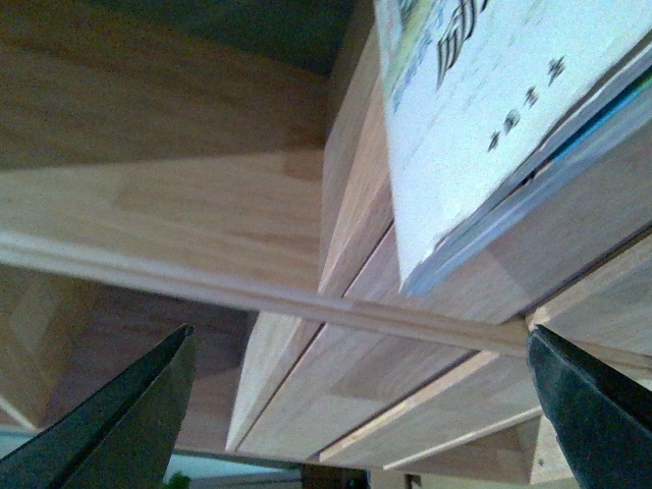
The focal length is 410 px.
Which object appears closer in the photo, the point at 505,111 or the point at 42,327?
the point at 505,111

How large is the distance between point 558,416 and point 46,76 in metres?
0.426

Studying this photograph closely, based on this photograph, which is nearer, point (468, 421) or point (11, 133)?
point (11, 133)

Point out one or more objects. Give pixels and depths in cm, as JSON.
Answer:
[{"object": "book", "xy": [479, 132], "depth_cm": 10.8}]

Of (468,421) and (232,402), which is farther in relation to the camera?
(232,402)

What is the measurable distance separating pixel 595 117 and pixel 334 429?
0.574 meters

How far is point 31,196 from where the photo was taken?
269 millimetres

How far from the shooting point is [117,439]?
68 mm

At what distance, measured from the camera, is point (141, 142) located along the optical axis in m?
0.329

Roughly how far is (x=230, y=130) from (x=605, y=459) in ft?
1.184

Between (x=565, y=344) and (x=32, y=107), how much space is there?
387mm

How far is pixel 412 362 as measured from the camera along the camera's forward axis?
38.1cm

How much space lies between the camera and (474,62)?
0.385ft

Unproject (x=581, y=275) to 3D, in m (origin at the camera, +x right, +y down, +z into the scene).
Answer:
(0.171, 0.018, 0.270)

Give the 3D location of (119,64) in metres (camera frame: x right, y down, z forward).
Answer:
(-0.196, -0.175, 0.382)

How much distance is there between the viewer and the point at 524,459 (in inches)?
36.75

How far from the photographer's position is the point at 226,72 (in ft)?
1.412

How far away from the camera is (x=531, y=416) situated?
0.501 m
